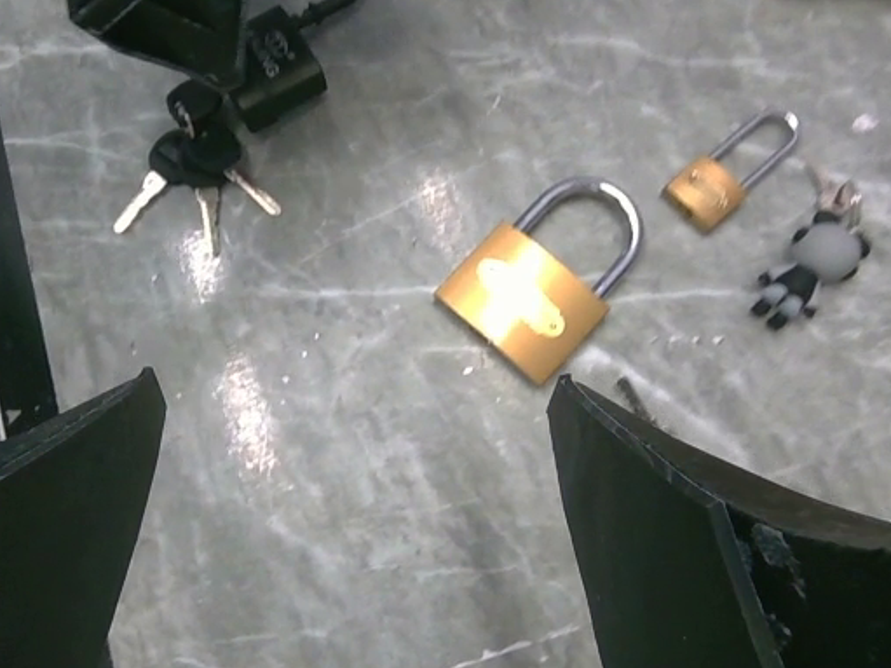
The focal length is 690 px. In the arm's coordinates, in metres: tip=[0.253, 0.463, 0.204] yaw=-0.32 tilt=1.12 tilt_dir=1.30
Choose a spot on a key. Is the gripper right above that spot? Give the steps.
Key: at (196, 105)
Spot straight below the gripper: (409, 444)
Error right in the picture ~ -0.108 m
Error up in the picture ~ 0.171 m
Picture right, in the arm's axes = (cos(yaw), sin(yaw)) = (cos(-0.32), sin(-0.32)) = (0.949, -0.315)
Picture up, in the arm's axes = (-sin(yaw), cos(yaw)) = (0.315, 0.949)
Move = error right * picture right + error up * picture up = -0.108 * (0.949, -0.315) + 0.171 * (0.315, 0.949) = (-0.049, 0.196) m
New position = tip + move = (0.253, 0.463) + (-0.049, 0.196) = (0.204, 0.659) m
Length of the move = sqrt((-0.049)**2 + 0.196**2) = 0.202 m
Lined up (within 0.02 m)? 0.202 >= 0.02, so no
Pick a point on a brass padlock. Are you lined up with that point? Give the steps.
Brass padlock: at (513, 290)
Spot straight below the gripper: (409, 444)
Error right in the picture ~ 0.050 m
Error up in the picture ~ 0.070 m
Picture right, in the arm's axes = (cos(yaw), sin(yaw)) = (cos(-0.32), sin(-0.32)) = (0.949, -0.315)
Picture up, in the arm's axes = (-sin(yaw), cos(yaw)) = (0.315, 0.949)
Move = error right * picture right + error up * picture up = 0.050 * (0.949, -0.315) + 0.070 * (0.315, 0.949) = (0.070, 0.051) m
New position = tip + move = (0.253, 0.463) + (0.070, 0.051) = (0.323, 0.514) m
Length of the move = sqrt(0.070**2 + 0.051**2) = 0.087 m
Lined up (within 0.02 m)? 0.087 >= 0.02, so no
